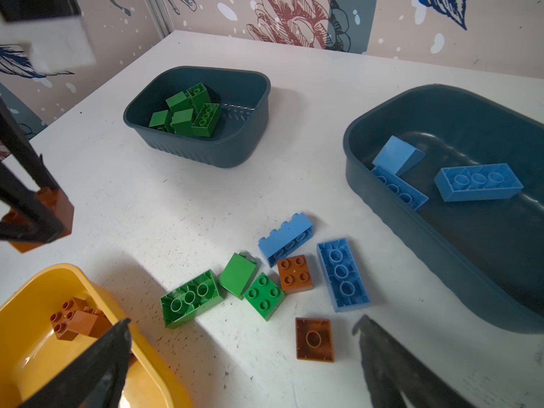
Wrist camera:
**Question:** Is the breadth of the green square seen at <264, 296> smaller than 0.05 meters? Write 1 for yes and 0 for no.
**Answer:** 1

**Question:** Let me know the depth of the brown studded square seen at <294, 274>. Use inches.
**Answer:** Estimated at 9.7 inches.

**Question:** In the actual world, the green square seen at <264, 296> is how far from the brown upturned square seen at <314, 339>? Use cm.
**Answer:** It's about 5.8 centimeters.

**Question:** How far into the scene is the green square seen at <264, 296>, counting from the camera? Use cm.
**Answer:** Somewhere near 24.0 centimeters.

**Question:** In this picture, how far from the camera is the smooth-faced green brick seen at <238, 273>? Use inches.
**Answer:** 10.3 inches from the camera.

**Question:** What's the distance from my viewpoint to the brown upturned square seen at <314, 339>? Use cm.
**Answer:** 21.1 centimeters or so.

